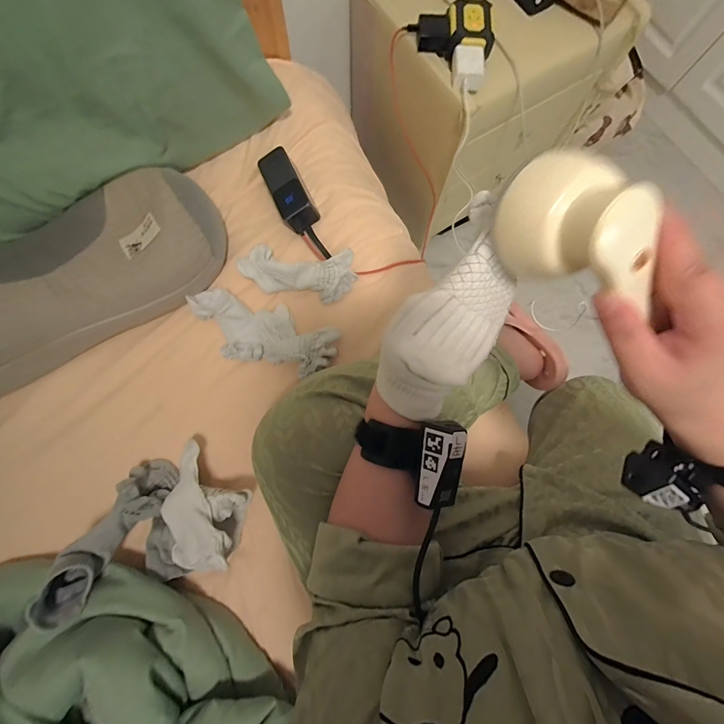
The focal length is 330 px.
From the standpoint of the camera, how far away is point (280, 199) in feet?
1.816

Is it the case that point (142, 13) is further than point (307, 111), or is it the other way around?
point (307, 111)

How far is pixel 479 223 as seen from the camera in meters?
0.256

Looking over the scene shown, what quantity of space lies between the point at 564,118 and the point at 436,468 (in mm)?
1013

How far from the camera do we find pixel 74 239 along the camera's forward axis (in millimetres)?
495

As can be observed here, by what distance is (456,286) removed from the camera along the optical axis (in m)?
0.241

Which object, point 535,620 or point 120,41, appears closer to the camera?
point 535,620

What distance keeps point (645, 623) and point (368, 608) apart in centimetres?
18.4

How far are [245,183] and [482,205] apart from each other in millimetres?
504

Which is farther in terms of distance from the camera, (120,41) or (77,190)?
(77,190)

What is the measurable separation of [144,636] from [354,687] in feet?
1.082

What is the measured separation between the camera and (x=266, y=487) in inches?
14.14

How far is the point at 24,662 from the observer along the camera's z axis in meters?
0.376

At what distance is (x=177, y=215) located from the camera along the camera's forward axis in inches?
18.86

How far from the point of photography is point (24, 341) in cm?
49.7

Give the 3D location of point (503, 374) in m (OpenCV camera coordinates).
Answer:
(0.216, 0.018, 0.511)

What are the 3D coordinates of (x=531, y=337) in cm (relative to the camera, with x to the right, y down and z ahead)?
(28.8, -4.2, 56.7)

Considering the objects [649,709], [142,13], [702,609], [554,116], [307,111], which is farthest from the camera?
[554,116]

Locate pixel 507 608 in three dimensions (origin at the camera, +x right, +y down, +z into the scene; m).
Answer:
(0.099, 0.168, 0.228)

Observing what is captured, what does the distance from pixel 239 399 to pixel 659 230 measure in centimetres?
51.4

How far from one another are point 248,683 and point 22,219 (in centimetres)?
72.9

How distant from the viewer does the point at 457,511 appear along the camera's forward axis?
38.4cm

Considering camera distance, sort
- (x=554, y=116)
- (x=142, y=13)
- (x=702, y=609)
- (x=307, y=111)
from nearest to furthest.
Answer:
(x=702, y=609) → (x=142, y=13) → (x=307, y=111) → (x=554, y=116)
